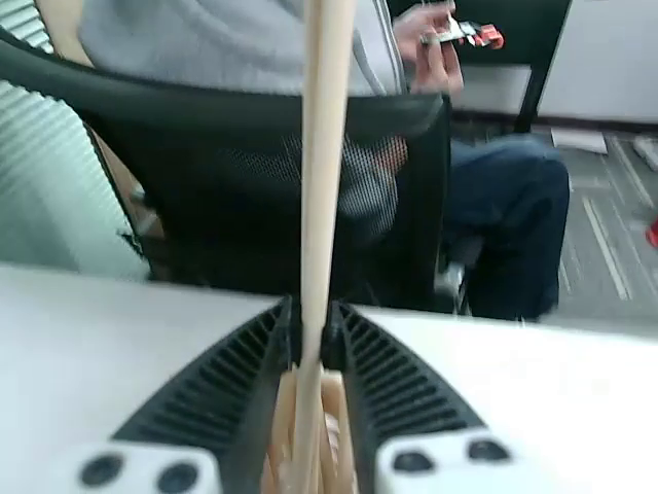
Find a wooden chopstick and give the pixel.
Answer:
(323, 153)

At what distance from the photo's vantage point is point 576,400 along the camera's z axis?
33.0 centimetres

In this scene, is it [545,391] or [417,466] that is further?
[545,391]

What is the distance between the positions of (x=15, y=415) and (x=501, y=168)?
546 millimetres

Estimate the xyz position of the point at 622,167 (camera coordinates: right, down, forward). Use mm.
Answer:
(1081, -303, 1765)

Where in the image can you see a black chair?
(207, 153)

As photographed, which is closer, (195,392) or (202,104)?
(195,392)

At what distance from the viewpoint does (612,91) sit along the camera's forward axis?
1.917 m

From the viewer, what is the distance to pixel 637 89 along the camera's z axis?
6.214 feet

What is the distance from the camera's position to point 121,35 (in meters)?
0.390

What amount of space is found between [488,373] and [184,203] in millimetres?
359

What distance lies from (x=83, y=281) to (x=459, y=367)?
325mm

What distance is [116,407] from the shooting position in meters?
0.324

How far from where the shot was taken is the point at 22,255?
0.857 meters

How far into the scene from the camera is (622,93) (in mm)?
1915

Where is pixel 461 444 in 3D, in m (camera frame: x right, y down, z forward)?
(0.021, 0.033, 0.079)

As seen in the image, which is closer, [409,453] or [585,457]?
[409,453]

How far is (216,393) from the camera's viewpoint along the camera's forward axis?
0.308 ft

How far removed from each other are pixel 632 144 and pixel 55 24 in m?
2.015
